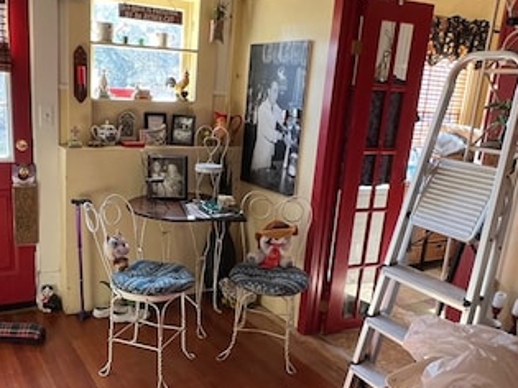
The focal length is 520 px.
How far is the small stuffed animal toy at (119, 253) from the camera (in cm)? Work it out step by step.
Opposite edges: (115, 234), (121, 271)
Actual span ≈ 20.6 cm
Apparent span = √((121 − 115)² + (271 − 234)²) = 37 px
Distance from the camera = focal length × actual span / apparent span = 520 × 20.6 / 37 = 289.5 cm
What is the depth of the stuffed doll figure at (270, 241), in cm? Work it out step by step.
Opposite edges: (278, 219), (267, 268)
Actual span ≈ 29.4 cm
Apparent span = √((278 − 267)² + (268 − 219)²) = 50 px
Distance from the camera = focal length × actual span / apparent span = 520 × 29.4 / 50 = 305.8 cm
